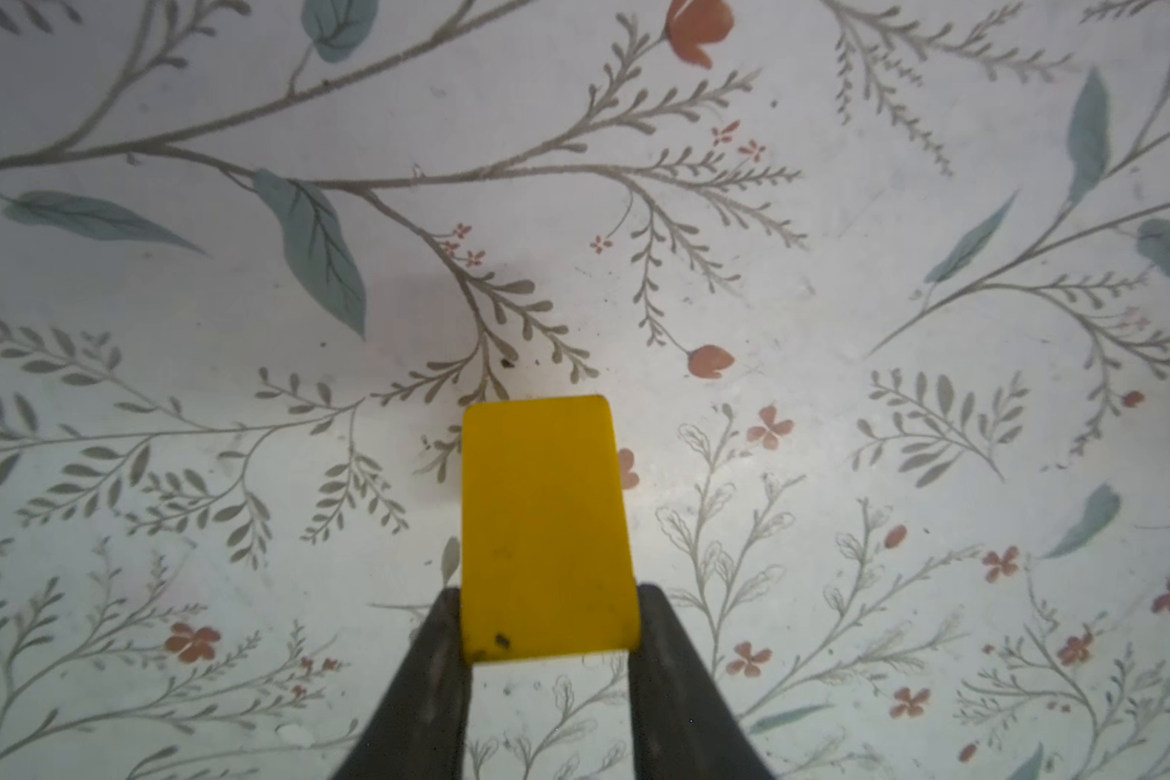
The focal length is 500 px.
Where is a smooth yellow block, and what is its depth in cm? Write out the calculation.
Location: (550, 584)
Edges: (461, 534), (625, 522)
Apparent size = sqrt((625 - 461)^2 + (534 - 522)^2) = 164 px
Real size ≈ 2.9 cm
Distance = focal length * real size / apparent size = 500 * 2.9 / 164 = 8.8 cm
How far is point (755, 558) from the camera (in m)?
0.148
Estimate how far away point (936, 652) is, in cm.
16.3
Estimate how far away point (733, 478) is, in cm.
14.1
